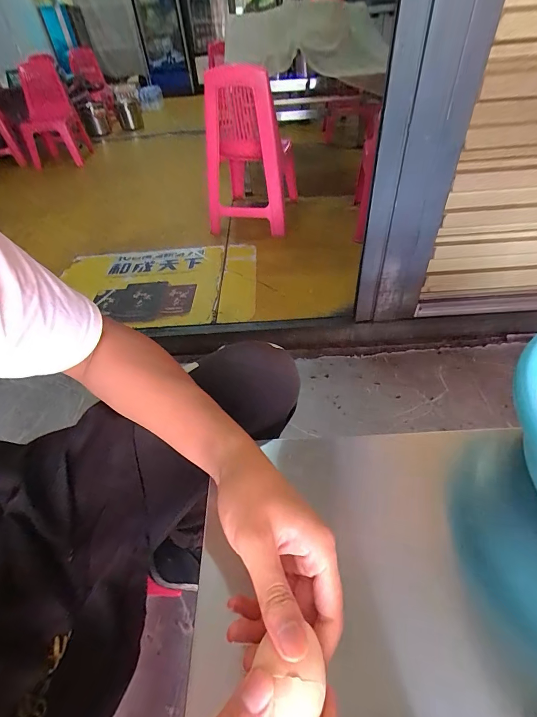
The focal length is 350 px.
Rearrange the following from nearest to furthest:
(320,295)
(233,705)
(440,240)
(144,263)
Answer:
(233,705) → (440,240) → (320,295) → (144,263)

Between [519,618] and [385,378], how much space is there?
33.33 inches

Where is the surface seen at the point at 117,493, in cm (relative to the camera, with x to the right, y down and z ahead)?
(-16.9, 15.1, 39.4)

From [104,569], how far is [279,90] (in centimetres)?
222.8

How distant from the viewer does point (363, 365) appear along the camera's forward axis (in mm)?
1189

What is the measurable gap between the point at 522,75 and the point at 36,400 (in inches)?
59.67

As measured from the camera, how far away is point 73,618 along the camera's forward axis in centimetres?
36.6

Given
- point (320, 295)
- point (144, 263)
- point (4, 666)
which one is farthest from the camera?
point (144, 263)

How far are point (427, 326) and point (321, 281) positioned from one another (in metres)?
0.450

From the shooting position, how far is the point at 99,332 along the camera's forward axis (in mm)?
399

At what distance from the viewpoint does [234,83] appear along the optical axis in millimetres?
1421

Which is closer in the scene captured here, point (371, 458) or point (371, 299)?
point (371, 458)

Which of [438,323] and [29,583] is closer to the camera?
[29,583]

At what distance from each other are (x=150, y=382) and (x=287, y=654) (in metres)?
0.259

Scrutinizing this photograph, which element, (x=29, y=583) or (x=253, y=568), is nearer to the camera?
(x=253, y=568)

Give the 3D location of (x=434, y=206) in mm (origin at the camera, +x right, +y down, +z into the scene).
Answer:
(437, -401, 927)

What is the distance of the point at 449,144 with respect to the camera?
0.796 metres

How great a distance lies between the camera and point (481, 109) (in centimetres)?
73.7

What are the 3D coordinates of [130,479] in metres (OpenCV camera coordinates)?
(-0.156, 0.136, 0.397)

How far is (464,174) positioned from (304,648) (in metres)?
1.023

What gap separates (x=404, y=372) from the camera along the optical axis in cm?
114.6

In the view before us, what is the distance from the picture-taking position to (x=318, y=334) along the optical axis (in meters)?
1.253

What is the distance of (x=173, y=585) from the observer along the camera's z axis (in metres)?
0.654
